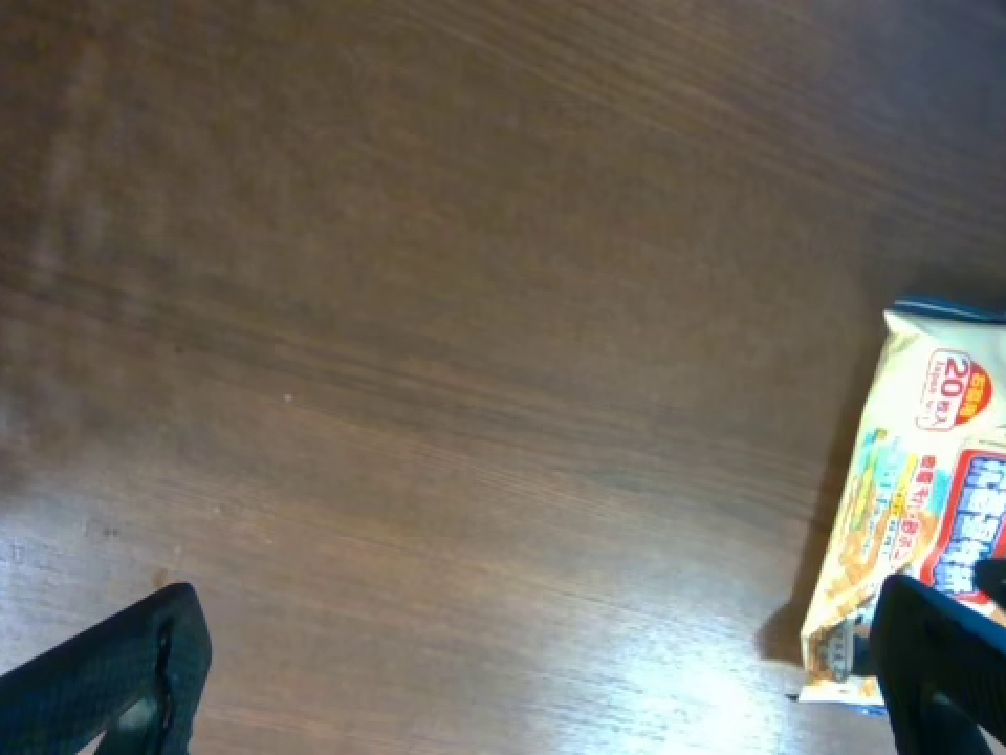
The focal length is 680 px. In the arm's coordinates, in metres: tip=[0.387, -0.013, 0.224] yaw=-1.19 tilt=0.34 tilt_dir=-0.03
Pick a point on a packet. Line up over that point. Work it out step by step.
Packet: at (977, 422)
Spot straight below the gripper: (475, 376)
Offset right in the picture ≈ 0.240 m
Offset up in the picture ≈ -0.021 m
Picture right, in the arm's axes = (cos(yaw), sin(yaw)) = (cos(-1.19), sin(-1.19)) = (0.372, -0.928)
Picture up, in the arm's axes = (-sin(yaw), cos(yaw)) = (0.928, 0.372)
Move = offset right · picture right + offset up · picture up = 0.240 · (0.372, -0.928) + (-0.021) · (0.928, 0.372) = (0.070, -0.231) m
Goal = tip + move = (0.387, -0.013) + (0.070, -0.231) = (0.457, -0.244) m
Length of the move = √(0.070² + (-0.231)²) = 0.241 m
Lined up before the move (within 0.02 m)? 0.241 ≥ 0.02, so no
